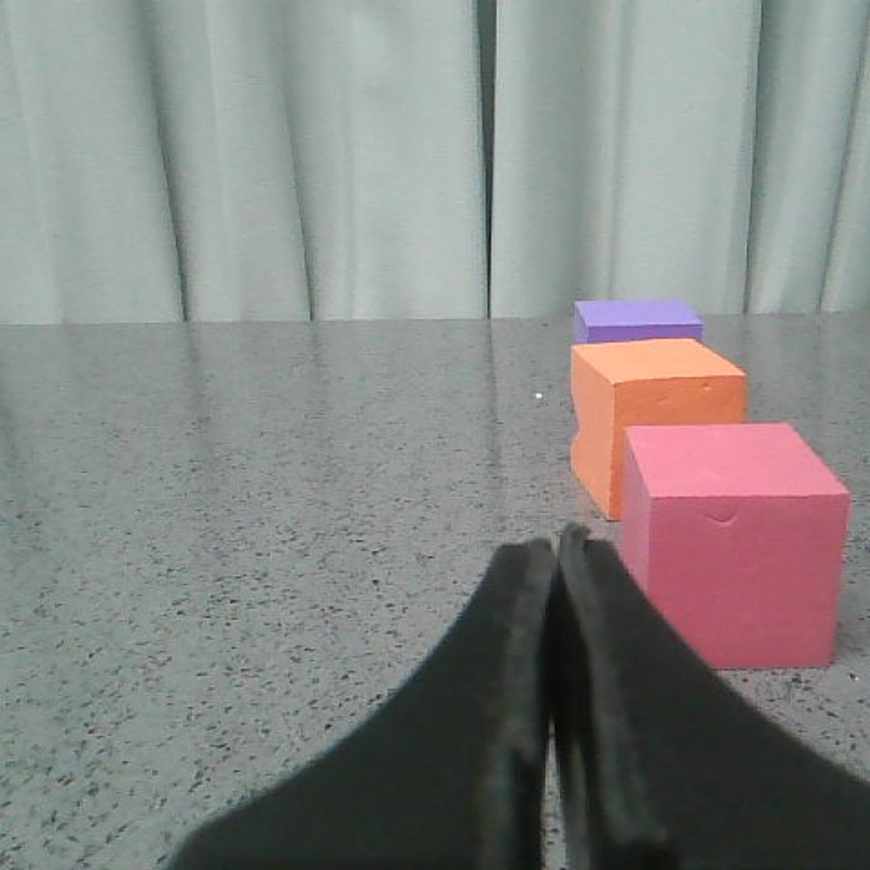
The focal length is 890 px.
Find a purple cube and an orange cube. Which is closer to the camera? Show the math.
Purple cube: pixel (620, 318), depth ~ 47.4 cm
Orange cube: pixel (657, 381), depth ~ 36.1 cm
Depths: 36.1 < 47.4
Answer: orange cube
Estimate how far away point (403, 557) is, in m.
0.347
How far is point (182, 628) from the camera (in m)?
0.301
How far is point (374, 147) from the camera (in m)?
0.676
